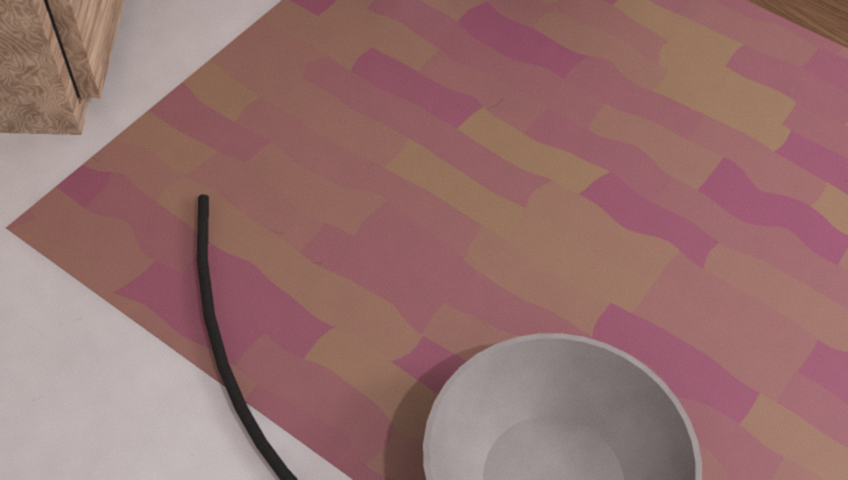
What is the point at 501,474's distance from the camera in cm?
52.6

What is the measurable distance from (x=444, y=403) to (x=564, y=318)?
10.2 centimetres

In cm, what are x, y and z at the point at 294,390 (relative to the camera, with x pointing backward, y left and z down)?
(-55.4, 6.7, 7.8)

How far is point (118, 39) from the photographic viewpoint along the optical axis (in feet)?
2.292

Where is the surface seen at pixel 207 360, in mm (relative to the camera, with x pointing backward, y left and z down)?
(-563, 114, 63)

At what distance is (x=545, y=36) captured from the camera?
0.710m

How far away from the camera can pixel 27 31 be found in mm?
581

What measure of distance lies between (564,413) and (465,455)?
0.058 m

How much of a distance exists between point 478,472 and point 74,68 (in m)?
0.333

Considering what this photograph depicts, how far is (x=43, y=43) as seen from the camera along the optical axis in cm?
58.9

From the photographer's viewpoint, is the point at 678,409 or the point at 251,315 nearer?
the point at 678,409

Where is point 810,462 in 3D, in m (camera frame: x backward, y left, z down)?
(-0.539, -0.194, 0.112)

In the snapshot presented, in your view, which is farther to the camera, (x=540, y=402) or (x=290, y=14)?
(x=290, y=14)

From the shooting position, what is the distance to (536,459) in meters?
0.531

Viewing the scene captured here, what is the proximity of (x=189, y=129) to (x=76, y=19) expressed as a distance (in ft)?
0.307

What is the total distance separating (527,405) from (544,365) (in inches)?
0.88

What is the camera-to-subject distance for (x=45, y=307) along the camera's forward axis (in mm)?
580

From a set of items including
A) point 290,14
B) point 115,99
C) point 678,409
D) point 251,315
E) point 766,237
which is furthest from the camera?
point 290,14

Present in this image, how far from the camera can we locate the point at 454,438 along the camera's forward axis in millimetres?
521

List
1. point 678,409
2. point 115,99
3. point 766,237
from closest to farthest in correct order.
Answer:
1. point 678,409
2. point 766,237
3. point 115,99

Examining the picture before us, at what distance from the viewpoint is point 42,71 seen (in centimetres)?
60.6

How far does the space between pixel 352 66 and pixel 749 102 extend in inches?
10.00
